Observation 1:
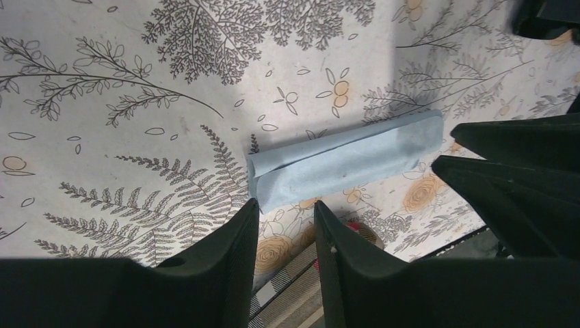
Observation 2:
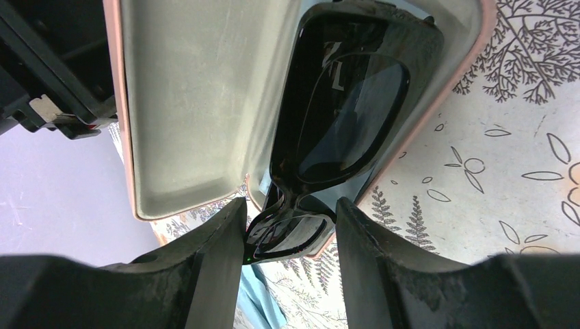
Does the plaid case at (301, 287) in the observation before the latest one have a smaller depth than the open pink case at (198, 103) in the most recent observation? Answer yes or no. No.
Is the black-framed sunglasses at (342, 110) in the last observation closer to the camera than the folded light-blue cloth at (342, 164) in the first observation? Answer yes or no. Yes.
